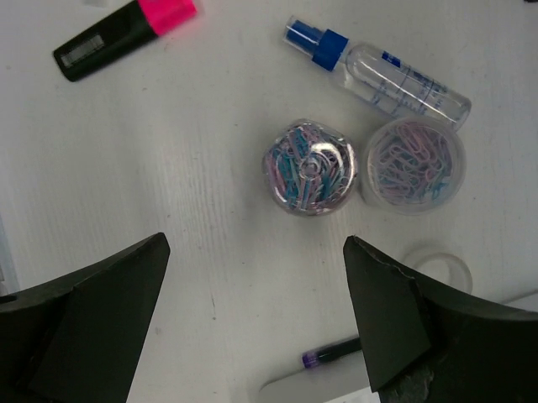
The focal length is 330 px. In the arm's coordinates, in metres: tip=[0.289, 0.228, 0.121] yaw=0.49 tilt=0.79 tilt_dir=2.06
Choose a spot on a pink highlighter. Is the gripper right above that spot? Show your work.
Pink highlighter: pixel (140, 21)
Going straight down, the gripper lands at: (261, 215)
Offset right in the image ≈ -0.081 m
Offset up in the image ≈ 0.133 m
Image right, in the arm's axes = (cos(yaw), sin(yaw)) = (cos(0.49), sin(0.49)) = (0.882, 0.471)
Image up, in the arm's axes = (-sin(yaw), cos(yaw)) = (-0.471, 0.882)
Move = offset right * image right + offset up * image up = -0.081 * (0.882, 0.471) + 0.133 * (-0.471, 0.882) = (-0.134, 0.079) m
Goal = tip + move = (0.289, 0.228) + (-0.134, 0.079) = (0.155, 0.307) m
Distance to move = sqrt((-0.134)^2 + 0.079^2) = 0.156 m
Lined up (within 0.02 m)? 0.156 >= 0.02, so no
